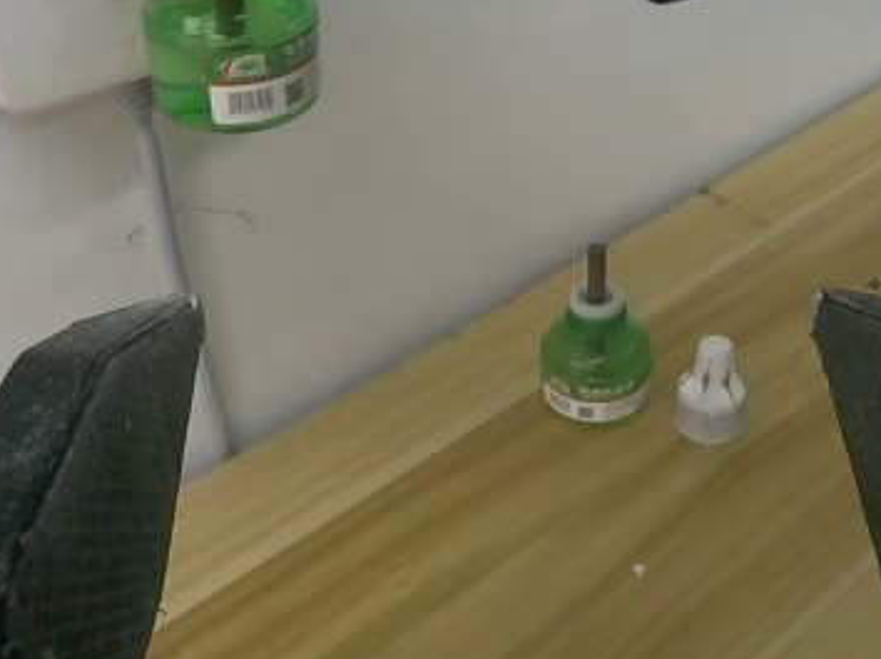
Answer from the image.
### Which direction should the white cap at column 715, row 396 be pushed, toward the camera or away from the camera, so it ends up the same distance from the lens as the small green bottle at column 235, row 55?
toward the camera

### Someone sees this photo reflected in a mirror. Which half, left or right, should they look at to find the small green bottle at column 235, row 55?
right

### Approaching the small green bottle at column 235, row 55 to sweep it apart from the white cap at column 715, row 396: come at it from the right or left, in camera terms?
right

